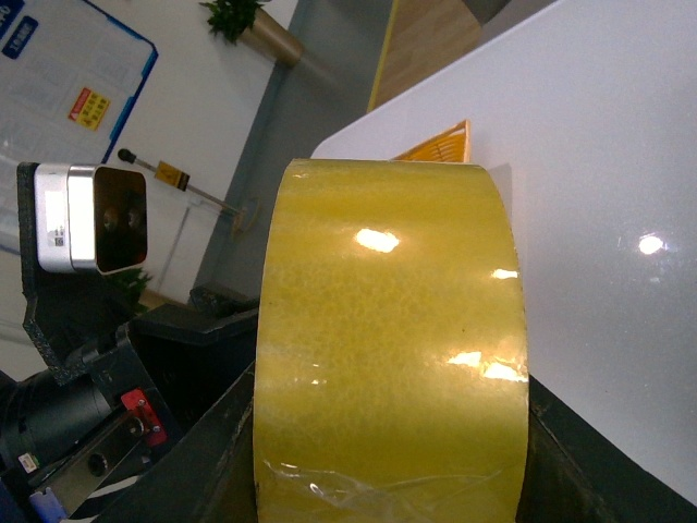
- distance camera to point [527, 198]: 0.486m
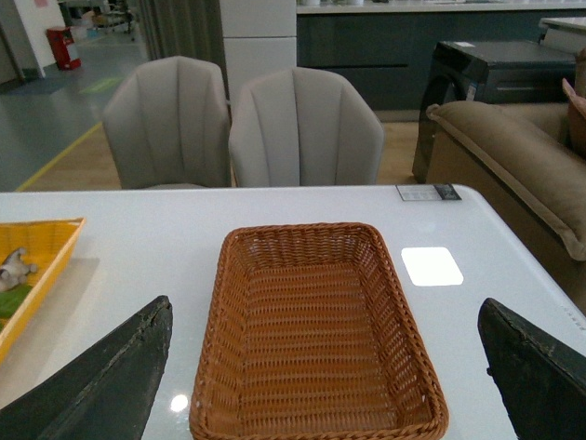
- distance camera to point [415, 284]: 0.584m
